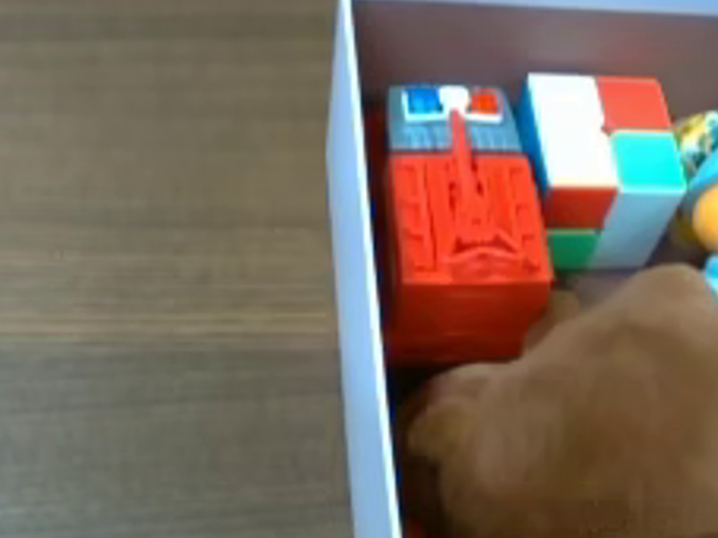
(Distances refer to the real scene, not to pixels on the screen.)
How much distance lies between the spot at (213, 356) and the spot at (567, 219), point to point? 0.128 m
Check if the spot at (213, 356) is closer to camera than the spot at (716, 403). No
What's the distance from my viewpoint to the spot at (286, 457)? 0.331 m
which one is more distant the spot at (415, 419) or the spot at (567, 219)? The spot at (567, 219)
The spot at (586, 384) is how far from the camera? 0.260 m
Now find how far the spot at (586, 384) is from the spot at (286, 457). 0.112 m
